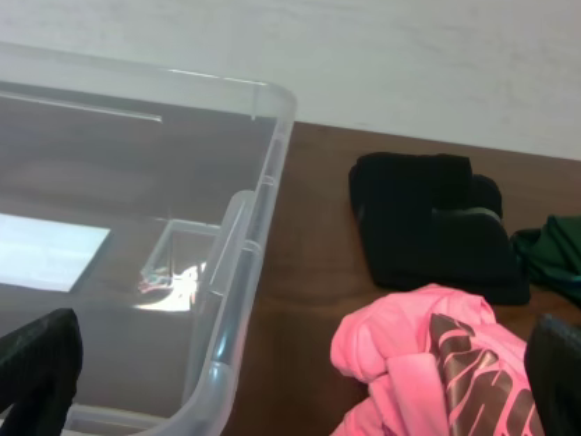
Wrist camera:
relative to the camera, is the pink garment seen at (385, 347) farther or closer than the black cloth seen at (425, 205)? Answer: Closer.
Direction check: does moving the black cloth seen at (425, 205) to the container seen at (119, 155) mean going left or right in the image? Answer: Left.
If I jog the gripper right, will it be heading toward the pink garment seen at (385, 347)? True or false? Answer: True.
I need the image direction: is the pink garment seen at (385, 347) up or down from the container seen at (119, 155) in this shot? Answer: Down.
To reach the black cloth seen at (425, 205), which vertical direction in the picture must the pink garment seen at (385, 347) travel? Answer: Up.
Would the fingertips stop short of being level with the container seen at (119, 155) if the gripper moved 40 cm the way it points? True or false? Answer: False.
